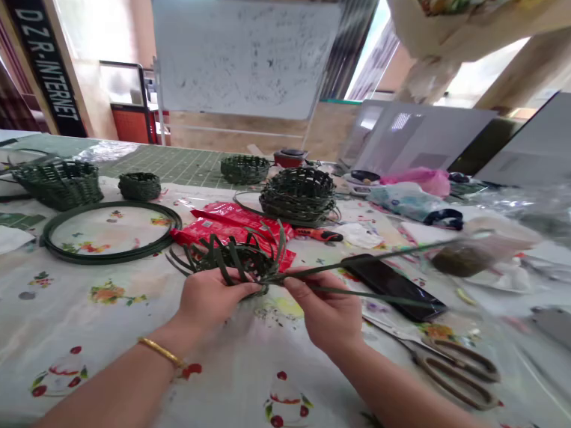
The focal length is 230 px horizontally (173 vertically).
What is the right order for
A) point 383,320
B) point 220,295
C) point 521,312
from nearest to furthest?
point 220,295
point 383,320
point 521,312

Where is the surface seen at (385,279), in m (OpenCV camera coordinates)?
(0.178, 0.164, 0.477)

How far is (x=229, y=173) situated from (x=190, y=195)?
0.175m

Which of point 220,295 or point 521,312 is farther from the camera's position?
point 521,312

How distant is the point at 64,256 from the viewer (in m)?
0.333

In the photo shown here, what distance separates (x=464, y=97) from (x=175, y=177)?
2.812 meters

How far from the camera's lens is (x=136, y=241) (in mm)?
412

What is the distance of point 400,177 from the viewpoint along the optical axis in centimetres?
103.6

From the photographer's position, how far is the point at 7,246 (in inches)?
12.11

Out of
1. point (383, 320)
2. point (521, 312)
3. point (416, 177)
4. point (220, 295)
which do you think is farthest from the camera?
point (416, 177)

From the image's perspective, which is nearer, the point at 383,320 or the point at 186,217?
the point at 383,320

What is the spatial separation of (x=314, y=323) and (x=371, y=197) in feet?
2.249

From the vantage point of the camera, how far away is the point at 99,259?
1.146 feet

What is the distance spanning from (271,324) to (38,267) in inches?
15.73

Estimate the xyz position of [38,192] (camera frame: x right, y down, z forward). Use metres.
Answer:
(-0.525, -0.066, 0.401)

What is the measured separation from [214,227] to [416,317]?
1.281ft

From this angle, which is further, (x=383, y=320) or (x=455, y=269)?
(x=455, y=269)

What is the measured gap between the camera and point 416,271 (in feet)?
1.739

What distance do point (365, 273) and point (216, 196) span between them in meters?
0.464

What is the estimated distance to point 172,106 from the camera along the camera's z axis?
1842 millimetres

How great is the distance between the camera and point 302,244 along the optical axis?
20.99 inches

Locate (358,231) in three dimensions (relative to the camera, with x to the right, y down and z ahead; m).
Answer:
(0.165, 0.059, 0.621)

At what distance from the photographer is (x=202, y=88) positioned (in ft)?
5.948
